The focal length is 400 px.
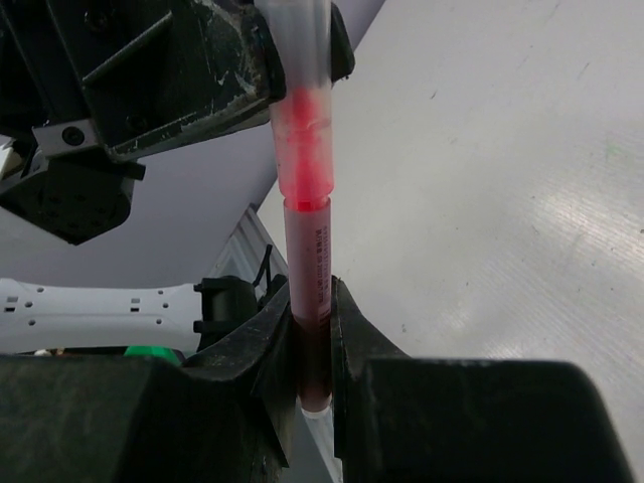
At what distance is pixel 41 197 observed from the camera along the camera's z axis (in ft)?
0.747

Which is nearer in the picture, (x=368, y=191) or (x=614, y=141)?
(x=614, y=141)

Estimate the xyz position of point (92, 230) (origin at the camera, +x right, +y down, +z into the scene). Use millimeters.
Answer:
(-150, -5, 247)

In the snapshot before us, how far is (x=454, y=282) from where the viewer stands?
1.284ft

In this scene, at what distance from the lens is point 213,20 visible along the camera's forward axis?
75 mm

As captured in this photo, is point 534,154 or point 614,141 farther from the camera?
point 534,154

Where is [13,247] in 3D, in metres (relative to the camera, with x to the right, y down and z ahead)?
(-0.204, 0.005, 0.252)

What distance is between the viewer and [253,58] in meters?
0.070

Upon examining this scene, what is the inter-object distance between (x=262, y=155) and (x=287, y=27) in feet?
2.153

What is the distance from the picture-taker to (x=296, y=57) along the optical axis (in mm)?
71

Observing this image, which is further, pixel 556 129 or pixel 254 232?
pixel 254 232

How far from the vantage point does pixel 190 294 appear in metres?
0.431

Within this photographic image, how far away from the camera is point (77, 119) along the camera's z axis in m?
0.129

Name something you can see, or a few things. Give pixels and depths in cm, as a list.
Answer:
- pink-red pen (311, 292): 10.3 cm
- pink cap (302, 91): 7.4 cm

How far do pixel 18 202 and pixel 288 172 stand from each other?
221 millimetres

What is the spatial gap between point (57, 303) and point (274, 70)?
0.409 m

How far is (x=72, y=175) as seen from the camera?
21.4 cm

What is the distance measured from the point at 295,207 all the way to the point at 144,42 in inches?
2.35
